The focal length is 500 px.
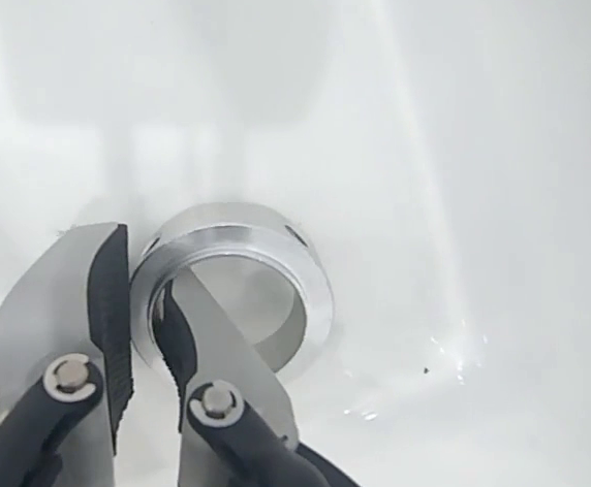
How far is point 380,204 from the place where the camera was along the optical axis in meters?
0.128

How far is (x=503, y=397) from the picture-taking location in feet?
0.530

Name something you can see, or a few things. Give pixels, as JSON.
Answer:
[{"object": "silver metal ring", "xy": [313, 288]}]

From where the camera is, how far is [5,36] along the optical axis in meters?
0.095

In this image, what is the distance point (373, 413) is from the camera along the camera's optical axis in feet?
0.509

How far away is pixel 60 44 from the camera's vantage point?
9.8 centimetres

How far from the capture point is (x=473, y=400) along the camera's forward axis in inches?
6.29

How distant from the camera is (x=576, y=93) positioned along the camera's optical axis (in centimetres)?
12.7

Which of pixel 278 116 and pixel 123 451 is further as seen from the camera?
pixel 123 451

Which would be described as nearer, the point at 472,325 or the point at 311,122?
the point at 311,122

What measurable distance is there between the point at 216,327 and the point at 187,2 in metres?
0.068

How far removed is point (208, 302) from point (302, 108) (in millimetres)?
48

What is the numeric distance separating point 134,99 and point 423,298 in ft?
0.288

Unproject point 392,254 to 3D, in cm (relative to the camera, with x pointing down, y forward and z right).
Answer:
(0.3, 13.3, 2.3)

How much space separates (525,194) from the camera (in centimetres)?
13.5

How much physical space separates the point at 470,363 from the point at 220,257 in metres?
0.078

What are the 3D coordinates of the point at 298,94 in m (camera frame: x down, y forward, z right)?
(-0.032, 0.114, 0.000)

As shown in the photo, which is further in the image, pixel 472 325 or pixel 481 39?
pixel 472 325
